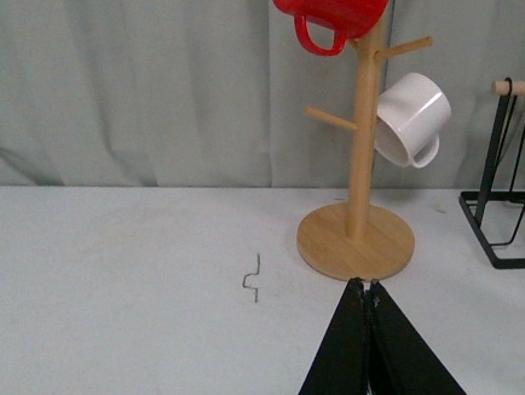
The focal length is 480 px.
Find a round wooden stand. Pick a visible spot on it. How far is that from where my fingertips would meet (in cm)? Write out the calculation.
Where the fingertips would meet: pixel (353, 282), depth ≈ 10.2 cm
Round wooden stand: pixel (374, 257), depth ≈ 49.7 cm
Ahead = object depth - fingertip depth = 49.7 - 10.2 = 39.5 cm
Right of the fingertips ≈ 5.6 cm
Down from the fingertips ≈ 5.7 cm
Straight-line distance = sqrt(ahead^2 + right^2 + down^2) = sqrt(39.5^2 + 5.6^2 + 5.7^2) = 40.3 cm
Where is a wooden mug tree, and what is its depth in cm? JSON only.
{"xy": [355, 239], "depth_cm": 51.6}
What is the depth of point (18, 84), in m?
0.526
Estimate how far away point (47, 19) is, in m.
0.477
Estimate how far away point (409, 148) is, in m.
0.462
